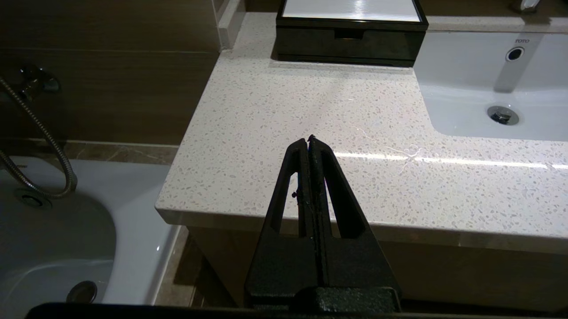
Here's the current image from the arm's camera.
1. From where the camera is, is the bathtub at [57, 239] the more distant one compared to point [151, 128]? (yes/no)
yes
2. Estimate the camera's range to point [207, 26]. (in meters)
0.459 m from the camera.
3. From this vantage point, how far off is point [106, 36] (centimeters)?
The depth is 48.8 cm.
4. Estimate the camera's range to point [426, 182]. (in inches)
Maybe 12.3 in.
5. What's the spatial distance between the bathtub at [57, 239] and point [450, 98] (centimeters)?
That's roughly 109.4 cm.
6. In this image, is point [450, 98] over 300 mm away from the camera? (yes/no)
yes
